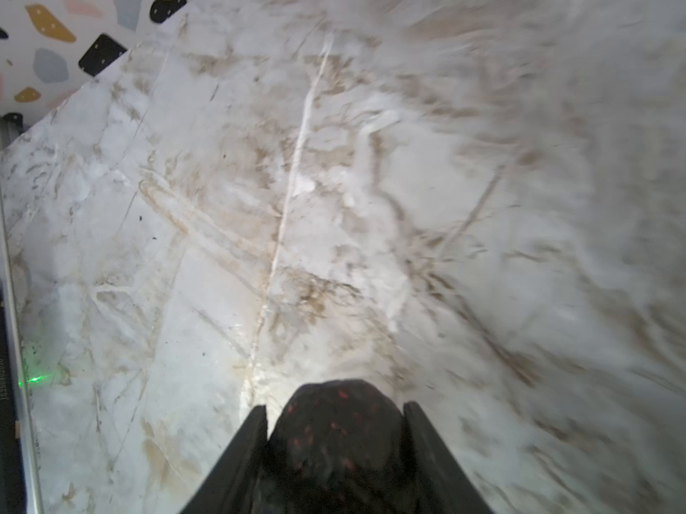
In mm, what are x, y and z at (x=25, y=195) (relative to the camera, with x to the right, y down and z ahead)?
(-324, -59, 286)

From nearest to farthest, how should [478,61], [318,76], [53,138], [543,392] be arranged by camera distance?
[543,392]
[478,61]
[318,76]
[53,138]

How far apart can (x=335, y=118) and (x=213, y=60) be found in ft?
0.479

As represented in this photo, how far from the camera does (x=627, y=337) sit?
0.156m

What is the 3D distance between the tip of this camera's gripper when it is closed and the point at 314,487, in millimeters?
27

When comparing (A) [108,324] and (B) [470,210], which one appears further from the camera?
(A) [108,324]

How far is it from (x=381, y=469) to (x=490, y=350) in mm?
123

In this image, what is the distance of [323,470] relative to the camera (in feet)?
0.227

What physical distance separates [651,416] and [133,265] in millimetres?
346

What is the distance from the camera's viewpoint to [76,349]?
23.0cm

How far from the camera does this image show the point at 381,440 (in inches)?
2.93

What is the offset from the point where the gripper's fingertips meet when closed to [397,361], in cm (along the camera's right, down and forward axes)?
(3.7, 1.0, 8.3)

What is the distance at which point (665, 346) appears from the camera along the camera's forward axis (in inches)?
6.01

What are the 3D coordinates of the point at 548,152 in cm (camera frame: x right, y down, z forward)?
(13.0, -6.2, 18.7)

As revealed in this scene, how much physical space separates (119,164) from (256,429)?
29.3cm

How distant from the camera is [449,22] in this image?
0.733 feet

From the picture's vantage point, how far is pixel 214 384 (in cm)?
19.9

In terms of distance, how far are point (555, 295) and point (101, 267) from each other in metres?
0.338

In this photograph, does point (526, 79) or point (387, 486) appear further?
point (526, 79)

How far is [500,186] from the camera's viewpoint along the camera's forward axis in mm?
188

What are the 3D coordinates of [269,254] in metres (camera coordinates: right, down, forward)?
(-0.054, -0.002, 0.212)

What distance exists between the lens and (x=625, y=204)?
0.171m

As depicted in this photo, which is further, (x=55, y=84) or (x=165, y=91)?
(x=55, y=84)

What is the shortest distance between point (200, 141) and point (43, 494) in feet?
0.914

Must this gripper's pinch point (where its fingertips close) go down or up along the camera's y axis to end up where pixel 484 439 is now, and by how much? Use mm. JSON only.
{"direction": "down", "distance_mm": 43}

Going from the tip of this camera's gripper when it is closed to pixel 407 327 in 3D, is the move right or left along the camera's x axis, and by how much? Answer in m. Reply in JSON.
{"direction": "right", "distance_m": 0.043}

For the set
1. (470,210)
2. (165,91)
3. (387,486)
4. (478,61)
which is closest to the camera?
(387,486)
